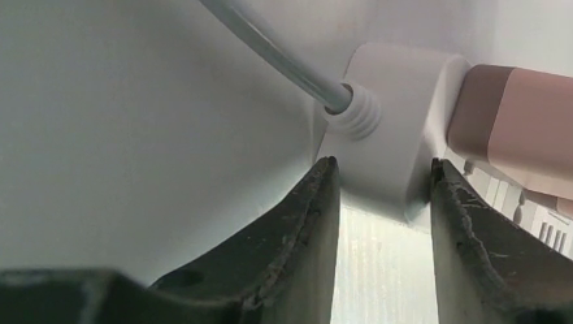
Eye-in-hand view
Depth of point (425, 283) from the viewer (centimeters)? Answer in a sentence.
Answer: The estimated depth of point (425, 283) from the camera is 21.8 cm.
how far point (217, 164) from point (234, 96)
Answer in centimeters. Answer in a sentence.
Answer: The segment joining point (217, 164) and point (234, 96) has a length of 1.6 cm.
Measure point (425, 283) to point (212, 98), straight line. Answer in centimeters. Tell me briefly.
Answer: The Euclidean distance from point (425, 283) to point (212, 98) measures 13.0 cm.
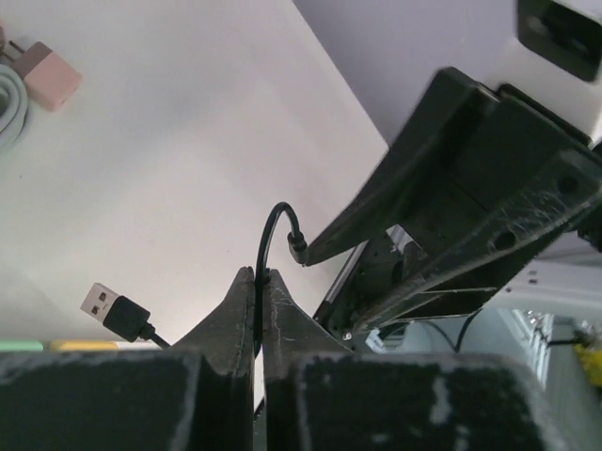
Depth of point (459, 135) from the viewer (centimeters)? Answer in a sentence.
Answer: The estimated depth of point (459, 135) from the camera is 21.6 cm.
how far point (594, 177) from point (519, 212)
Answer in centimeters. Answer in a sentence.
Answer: The segment joining point (594, 177) and point (519, 212) has a length of 2.9 cm.
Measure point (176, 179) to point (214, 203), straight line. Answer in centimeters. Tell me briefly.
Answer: The Euclidean distance from point (176, 179) to point (214, 203) measures 5.1 cm.
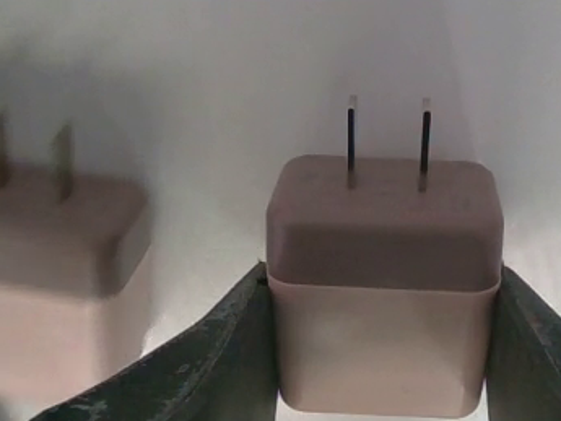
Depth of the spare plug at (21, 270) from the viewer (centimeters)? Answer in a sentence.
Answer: The estimated depth of the spare plug at (21, 270) from the camera is 14.0 cm.
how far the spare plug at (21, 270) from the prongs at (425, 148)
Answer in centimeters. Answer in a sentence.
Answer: The segment joining the spare plug at (21, 270) and the prongs at (425, 148) has a length of 8.0 cm.
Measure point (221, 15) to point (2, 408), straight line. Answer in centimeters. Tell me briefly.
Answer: The Euclidean distance from point (221, 15) to point (2, 408) measures 12.1 cm.
